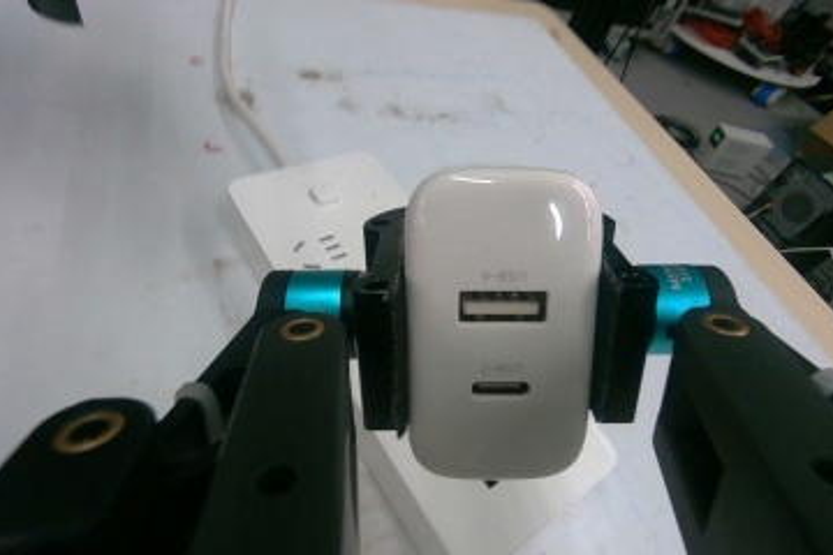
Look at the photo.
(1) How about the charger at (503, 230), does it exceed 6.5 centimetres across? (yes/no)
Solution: no
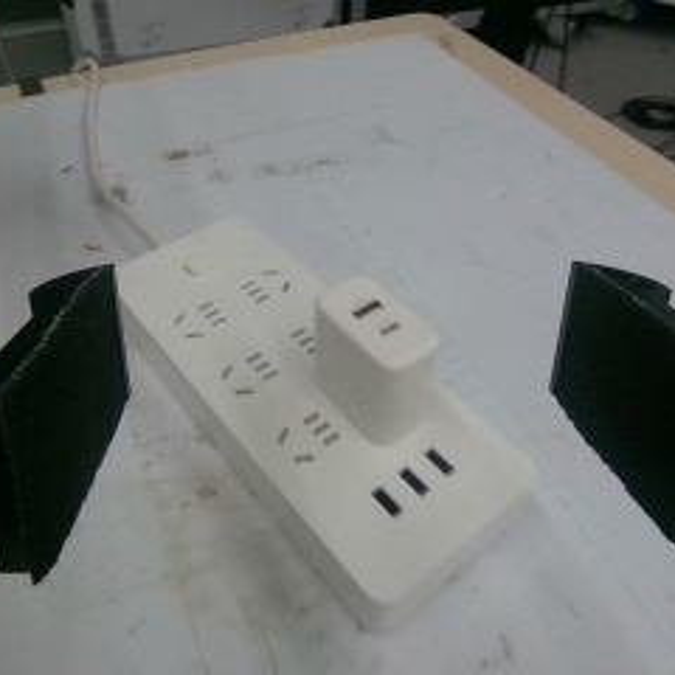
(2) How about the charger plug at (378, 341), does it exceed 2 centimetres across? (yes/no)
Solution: yes
